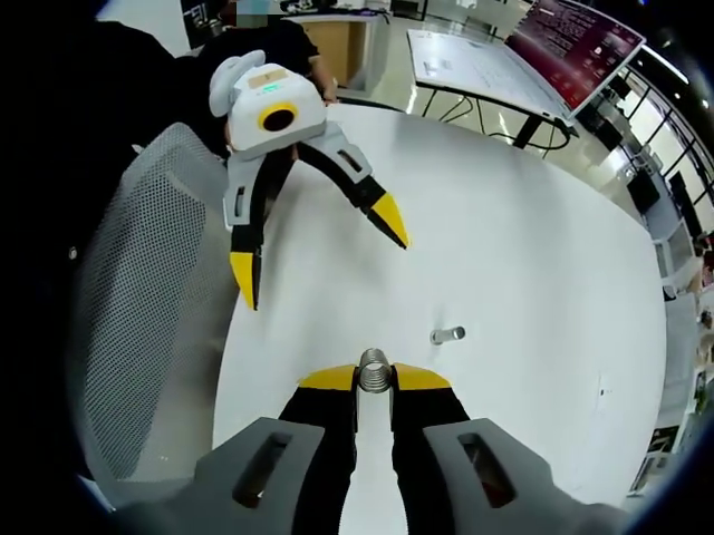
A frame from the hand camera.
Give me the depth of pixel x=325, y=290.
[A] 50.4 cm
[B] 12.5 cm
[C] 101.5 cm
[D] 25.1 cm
D
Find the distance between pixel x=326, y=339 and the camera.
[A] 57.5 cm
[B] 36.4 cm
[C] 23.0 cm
C
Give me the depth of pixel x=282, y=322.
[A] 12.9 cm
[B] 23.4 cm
B
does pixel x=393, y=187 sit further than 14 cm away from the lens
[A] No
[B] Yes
B
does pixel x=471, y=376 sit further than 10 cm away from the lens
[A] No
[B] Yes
B
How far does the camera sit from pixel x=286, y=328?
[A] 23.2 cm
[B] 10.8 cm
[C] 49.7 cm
A
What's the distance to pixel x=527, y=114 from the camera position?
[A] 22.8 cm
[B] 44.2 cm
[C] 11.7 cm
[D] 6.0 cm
A
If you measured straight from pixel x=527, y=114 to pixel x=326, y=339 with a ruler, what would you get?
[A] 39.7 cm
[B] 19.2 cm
A
